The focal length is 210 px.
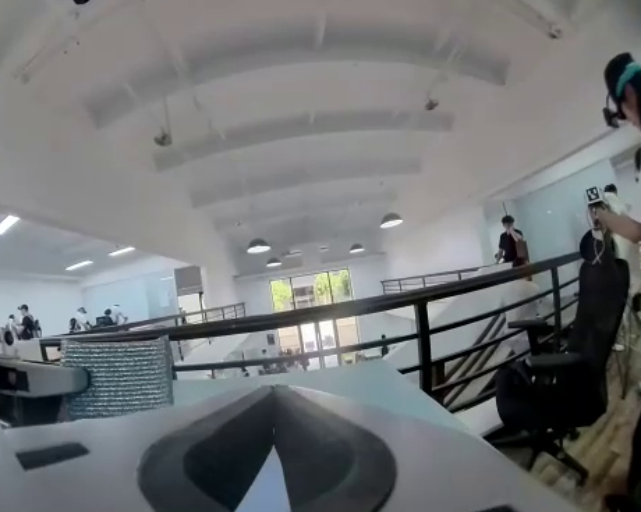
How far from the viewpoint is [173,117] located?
2.181 meters

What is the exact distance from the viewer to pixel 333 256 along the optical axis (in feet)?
23.658

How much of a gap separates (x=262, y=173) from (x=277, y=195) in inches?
32.38

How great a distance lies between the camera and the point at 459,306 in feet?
8.406

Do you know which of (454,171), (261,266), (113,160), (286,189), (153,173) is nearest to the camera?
(113,160)

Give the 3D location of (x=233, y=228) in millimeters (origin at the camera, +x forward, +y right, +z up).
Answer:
(5698, -2469, 832)

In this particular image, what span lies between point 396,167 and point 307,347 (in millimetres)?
6329

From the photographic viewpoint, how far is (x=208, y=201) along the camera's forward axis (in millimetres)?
4306

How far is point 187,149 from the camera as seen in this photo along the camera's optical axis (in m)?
2.892

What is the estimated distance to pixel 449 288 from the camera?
1.105 meters

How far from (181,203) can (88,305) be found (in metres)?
5.038

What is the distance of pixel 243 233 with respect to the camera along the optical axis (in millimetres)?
6096

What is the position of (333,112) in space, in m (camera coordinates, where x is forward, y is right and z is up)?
(3.108, 0.288, 2.281)

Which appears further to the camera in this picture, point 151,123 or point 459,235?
point 459,235

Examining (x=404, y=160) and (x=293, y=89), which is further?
(x=404, y=160)

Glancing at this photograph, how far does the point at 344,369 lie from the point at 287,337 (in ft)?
22.623

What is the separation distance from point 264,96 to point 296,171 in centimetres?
205.6

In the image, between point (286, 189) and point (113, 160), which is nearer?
point (113, 160)

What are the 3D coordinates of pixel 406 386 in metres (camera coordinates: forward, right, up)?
(0.612, 0.300, -0.414)

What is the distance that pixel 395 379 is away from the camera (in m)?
0.677

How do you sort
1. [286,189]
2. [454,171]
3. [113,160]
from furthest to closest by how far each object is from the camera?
1. [286,189]
2. [454,171]
3. [113,160]

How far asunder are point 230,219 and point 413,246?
5086 millimetres

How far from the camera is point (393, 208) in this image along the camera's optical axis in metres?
6.382
